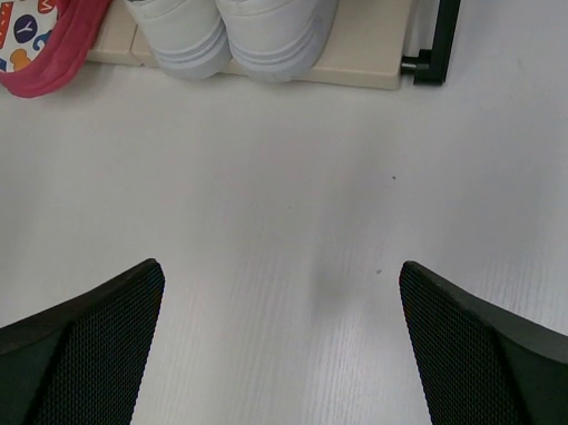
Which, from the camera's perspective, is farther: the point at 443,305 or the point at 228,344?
the point at 228,344

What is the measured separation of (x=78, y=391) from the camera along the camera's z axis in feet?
0.29

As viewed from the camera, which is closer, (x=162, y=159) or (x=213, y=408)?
(x=213, y=408)

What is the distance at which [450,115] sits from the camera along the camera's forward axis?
32.2cm

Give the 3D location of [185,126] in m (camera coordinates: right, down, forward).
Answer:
(-0.085, -0.075, 0.379)

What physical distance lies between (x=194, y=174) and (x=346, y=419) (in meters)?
0.23

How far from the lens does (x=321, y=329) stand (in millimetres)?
326

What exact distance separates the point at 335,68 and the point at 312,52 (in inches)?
1.04

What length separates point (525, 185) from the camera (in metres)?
0.30

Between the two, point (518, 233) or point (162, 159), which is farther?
point (162, 159)

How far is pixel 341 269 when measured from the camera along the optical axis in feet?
1.08

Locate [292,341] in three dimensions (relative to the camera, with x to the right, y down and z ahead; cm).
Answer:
(0.6, 9.8, 33.1)

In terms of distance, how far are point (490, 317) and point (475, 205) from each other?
0.772 feet

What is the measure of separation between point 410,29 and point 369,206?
0.13 metres

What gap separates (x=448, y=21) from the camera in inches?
11.07

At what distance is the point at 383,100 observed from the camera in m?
0.34

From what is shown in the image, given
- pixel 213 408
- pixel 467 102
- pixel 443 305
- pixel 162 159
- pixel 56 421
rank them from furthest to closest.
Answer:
pixel 162 159, pixel 213 408, pixel 467 102, pixel 443 305, pixel 56 421

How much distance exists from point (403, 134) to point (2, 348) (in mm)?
302

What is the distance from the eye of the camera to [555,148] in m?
0.30

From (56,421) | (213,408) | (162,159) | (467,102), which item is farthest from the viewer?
(162,159)

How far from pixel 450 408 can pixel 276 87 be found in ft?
0.99

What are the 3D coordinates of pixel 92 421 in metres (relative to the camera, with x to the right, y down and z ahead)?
(-0.043, 0.047, 0.096)

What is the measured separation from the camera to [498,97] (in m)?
0.31
